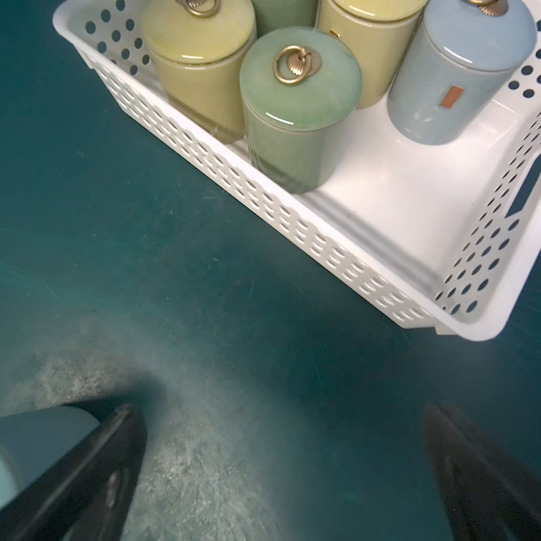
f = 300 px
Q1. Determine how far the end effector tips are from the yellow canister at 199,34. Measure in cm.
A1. approx. 22.5 centimeters

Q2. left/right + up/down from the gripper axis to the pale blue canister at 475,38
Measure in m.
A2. right 0.135 meters / up 0.122 meters

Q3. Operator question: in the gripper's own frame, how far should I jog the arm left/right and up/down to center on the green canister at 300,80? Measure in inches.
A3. right 0.5 inches / up 3.8 inches

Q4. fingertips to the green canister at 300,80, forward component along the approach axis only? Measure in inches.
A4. approx. 6.0 inches

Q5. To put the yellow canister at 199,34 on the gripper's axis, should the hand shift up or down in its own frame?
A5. up

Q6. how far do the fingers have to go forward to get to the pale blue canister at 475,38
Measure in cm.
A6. approx. 19.0 centimeters

